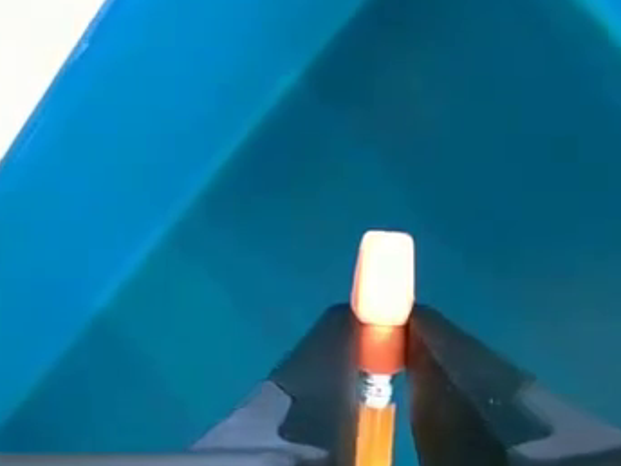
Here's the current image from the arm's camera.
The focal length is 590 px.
| the dark teal bin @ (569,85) side relative to gripper (left/right) | Right. |
| the dark teal bin above/below tool axis (wrist cam) | Up by 42 millimeters. |
| the dark teal bin along-axis offset from fingertips | 23 millimeters. |
